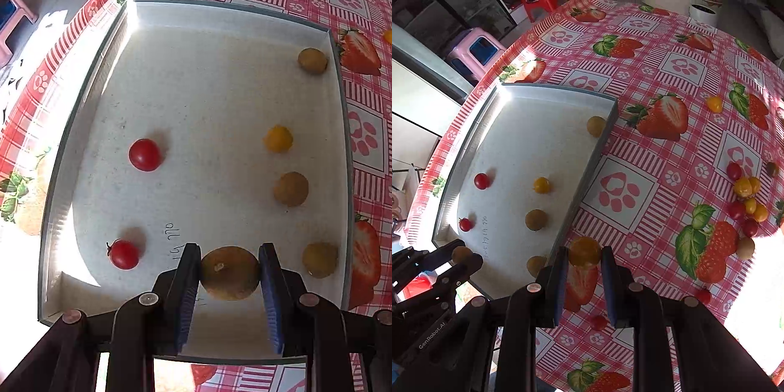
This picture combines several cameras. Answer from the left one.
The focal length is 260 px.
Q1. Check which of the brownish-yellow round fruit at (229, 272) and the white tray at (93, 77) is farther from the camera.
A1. white tray

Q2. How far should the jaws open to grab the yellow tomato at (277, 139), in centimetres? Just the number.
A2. 2.2

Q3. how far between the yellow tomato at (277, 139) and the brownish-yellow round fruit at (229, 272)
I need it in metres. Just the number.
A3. 0.119

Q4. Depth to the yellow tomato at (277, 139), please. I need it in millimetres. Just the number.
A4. 190

